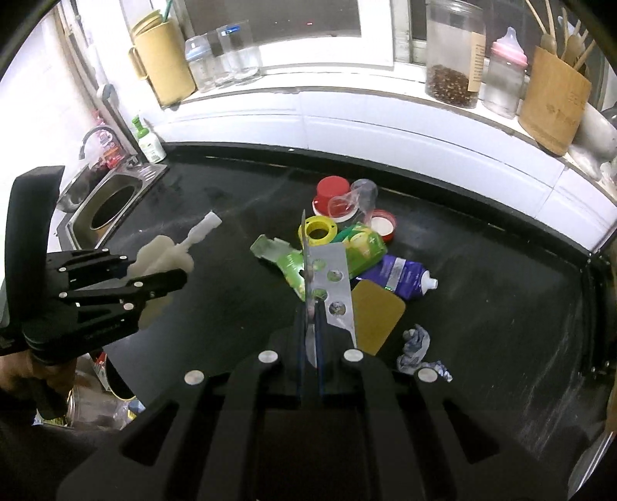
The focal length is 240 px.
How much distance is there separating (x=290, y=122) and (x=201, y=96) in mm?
237

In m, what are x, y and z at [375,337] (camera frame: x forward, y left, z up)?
(0.238, -0.071, -0.091)

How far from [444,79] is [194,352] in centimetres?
51.3

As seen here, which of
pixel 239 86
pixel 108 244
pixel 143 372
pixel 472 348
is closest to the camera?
pixel 472 348

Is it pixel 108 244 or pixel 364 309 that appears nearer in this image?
pixel 364 309

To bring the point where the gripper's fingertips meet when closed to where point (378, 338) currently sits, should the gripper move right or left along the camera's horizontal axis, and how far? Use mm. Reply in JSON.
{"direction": "right", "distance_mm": 73}

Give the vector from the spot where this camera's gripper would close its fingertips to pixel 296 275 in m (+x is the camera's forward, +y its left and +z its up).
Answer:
(0.151, 0.017, 0.009)

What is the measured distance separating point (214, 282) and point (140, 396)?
0.761ft

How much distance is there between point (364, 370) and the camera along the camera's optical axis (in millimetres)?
72

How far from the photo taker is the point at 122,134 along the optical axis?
0.620 meters

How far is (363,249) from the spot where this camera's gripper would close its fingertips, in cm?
17.4

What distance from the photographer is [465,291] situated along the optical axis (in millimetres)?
275

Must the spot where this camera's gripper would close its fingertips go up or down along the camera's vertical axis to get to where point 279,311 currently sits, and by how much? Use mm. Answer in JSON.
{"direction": "down", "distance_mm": 40}

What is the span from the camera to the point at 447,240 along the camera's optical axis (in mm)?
324

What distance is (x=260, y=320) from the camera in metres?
0.298

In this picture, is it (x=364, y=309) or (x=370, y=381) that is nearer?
(x=370, y=381)

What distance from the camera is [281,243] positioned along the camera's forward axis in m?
0.332

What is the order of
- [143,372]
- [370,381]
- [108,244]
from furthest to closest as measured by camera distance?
[108,244] → [143,372] → [370,381]

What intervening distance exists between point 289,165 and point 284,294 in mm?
280

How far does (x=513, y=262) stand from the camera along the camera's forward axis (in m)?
0.280

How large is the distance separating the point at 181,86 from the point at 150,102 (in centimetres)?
15.6

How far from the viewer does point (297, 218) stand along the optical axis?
1.268 feet

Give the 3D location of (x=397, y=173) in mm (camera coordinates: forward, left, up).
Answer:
(361, -145, 133)

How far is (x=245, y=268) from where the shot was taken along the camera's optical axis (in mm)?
346

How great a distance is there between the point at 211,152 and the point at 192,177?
8.6 centimetres

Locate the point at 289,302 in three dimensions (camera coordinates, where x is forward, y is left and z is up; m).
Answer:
(0.307, 0.028, -0.066)

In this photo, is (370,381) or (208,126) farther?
(208,126)
